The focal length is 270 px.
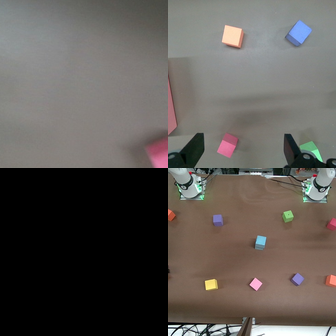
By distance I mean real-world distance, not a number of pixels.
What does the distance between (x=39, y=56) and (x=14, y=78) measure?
1.92 inches

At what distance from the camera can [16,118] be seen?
400mm

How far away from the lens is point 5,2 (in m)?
0.403

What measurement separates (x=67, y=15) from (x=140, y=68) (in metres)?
0.130

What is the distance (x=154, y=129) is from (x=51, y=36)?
7.94 inches

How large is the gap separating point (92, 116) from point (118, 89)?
54 millimetres

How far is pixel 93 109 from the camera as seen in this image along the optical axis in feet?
1.275

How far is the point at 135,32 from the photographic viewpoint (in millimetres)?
383

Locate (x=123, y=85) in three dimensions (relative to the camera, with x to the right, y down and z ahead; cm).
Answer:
(5.7, 0.2, 38.5)

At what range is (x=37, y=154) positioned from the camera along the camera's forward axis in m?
0.397

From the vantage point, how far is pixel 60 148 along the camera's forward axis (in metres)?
0.393

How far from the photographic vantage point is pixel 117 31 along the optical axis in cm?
38.6

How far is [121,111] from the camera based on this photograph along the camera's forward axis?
385 millimetres

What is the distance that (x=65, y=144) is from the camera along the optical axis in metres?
0.393

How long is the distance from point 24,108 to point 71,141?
0.285ft

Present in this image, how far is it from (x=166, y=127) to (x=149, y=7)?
0.171m

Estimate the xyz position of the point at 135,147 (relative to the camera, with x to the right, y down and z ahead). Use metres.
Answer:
(0.075, 0.093, 0.382)

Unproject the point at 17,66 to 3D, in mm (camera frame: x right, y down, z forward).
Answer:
(-99, -26, 401)
